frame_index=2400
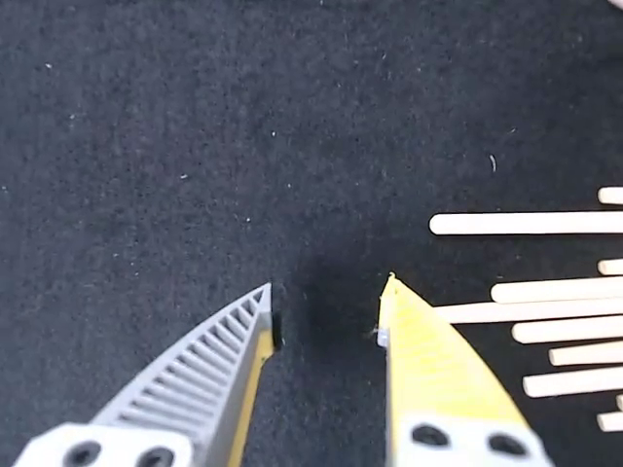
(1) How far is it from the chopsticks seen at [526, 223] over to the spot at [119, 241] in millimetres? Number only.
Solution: 120
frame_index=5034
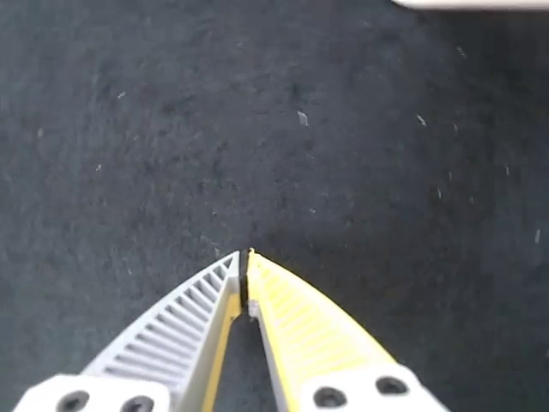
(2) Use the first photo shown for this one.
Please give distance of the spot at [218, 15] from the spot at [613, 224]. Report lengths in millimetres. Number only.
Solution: 129
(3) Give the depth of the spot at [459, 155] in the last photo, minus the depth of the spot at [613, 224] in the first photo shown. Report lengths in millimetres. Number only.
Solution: 23
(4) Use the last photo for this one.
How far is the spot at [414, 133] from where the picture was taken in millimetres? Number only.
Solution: 143
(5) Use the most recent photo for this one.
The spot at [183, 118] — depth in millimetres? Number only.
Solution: 141
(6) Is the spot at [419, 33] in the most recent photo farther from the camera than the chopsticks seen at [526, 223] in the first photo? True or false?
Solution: True.
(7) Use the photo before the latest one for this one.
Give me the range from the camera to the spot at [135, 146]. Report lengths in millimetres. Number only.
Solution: 139
